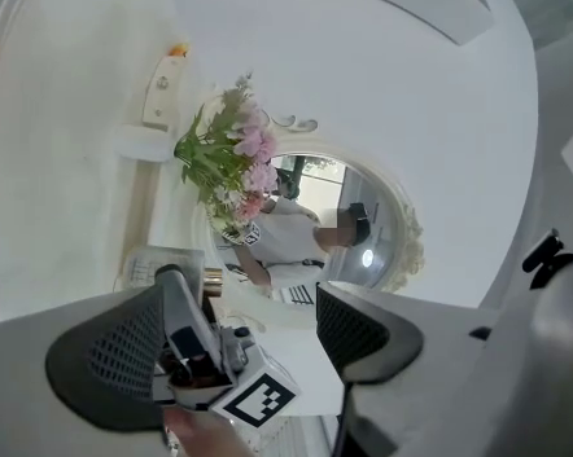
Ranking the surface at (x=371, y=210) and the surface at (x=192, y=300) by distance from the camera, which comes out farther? The surface at (x=371, y=210).
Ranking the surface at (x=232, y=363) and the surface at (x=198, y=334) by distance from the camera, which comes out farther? The surface at (x=232, y=363).
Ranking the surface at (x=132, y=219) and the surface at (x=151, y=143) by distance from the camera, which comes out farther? The surface at (x=132, y=219).
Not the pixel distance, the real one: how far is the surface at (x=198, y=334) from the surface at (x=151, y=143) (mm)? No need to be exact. Approx. 306 mm.
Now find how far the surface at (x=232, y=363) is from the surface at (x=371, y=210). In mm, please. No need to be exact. Approx. 562 mm.
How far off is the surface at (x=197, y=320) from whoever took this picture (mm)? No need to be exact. Approx. 139 mm.
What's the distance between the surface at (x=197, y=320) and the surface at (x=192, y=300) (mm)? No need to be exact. Approx. 16 mm.
